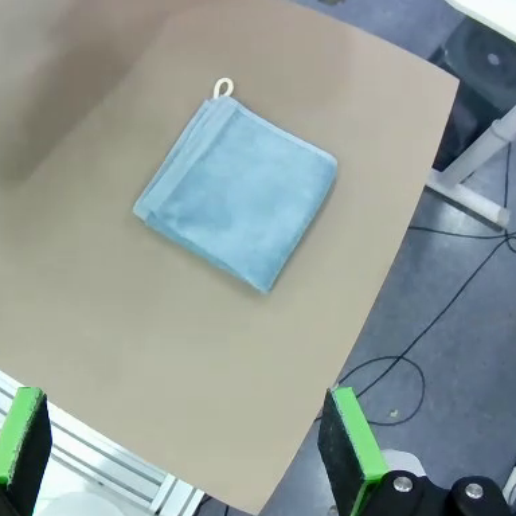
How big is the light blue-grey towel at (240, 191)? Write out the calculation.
Physical size ≈ 18.1 cm
Endpoints: (171, 149), (304, 230)
Apparent size = √((304 - 171)² + (230 - 149)²) = 156 px
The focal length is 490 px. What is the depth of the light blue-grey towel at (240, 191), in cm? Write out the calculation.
Distance = focal length × physical size / apparent size = 490 × 18.1 / 156 = 56.9 cm
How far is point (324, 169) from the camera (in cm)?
51.8
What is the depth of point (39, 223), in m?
0.581
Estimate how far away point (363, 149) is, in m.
0.545
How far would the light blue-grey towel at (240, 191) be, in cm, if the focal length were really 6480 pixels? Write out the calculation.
Distance = focal length × physical size / apparent size = 6480 × 18.1 / 156 = 751.8 cm
